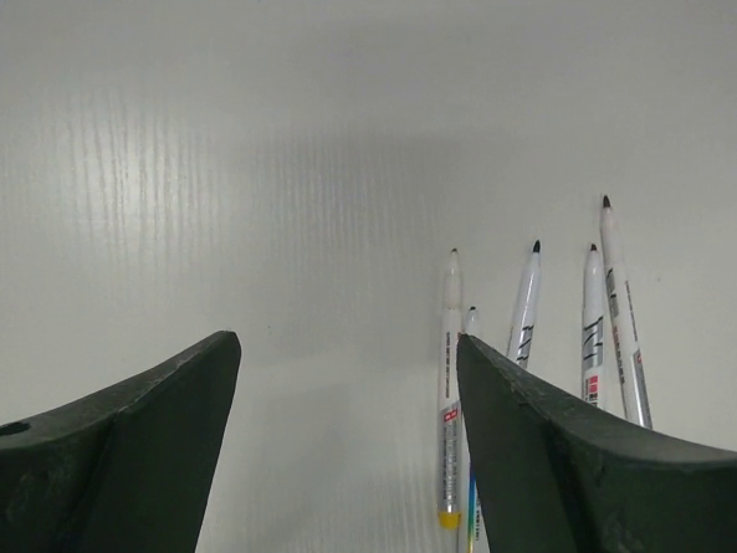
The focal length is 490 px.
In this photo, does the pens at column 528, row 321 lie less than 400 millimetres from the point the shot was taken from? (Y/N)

Y.

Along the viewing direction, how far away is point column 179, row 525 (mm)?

106

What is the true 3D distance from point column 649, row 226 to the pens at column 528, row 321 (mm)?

86

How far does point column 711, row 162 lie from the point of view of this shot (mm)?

266

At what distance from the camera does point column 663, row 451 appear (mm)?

63

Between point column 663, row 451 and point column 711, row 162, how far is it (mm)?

266

